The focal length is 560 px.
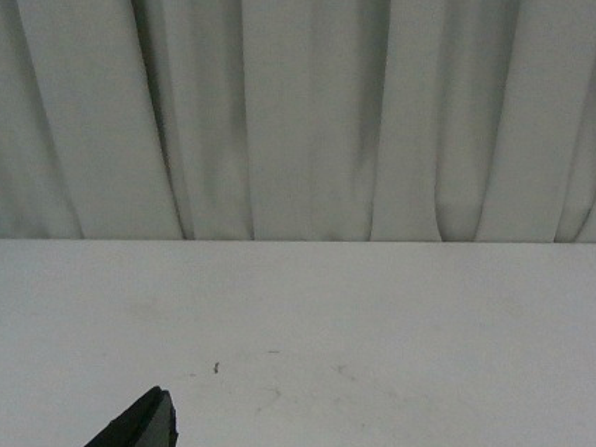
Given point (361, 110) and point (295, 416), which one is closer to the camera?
point (295, 416)

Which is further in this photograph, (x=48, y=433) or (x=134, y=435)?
(x=48, y=433)

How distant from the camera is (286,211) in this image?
645mm

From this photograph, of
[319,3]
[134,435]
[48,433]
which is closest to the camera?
[134,435]

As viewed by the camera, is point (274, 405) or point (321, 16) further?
point (321, 16)

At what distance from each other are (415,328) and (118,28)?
407 millimetres

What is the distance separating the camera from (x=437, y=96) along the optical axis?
1.882 ft

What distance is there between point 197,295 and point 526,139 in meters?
0.384

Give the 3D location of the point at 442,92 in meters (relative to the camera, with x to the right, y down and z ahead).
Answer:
(0.148, -0.134, 0.577)

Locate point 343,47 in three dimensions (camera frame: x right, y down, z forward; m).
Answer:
(0.046, -0.174, 0.565)

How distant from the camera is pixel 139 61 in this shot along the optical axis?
579 millimetres

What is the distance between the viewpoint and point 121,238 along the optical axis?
0.698 m

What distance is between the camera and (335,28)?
55.7 centimetres

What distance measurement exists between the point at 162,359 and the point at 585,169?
1.606ft

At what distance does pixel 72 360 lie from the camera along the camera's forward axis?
1.684 feet

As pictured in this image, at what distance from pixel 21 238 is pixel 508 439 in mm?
606

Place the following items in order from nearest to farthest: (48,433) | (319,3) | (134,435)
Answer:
(134,435)
(48,433)
(319,3)

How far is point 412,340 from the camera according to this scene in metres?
0.519

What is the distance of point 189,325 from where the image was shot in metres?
0.552

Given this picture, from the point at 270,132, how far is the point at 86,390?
306 millimetres

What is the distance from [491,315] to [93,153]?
45.7 cm

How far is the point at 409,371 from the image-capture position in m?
0.482

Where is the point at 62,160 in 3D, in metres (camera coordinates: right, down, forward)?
(-0.260, -0.068, 0.641)
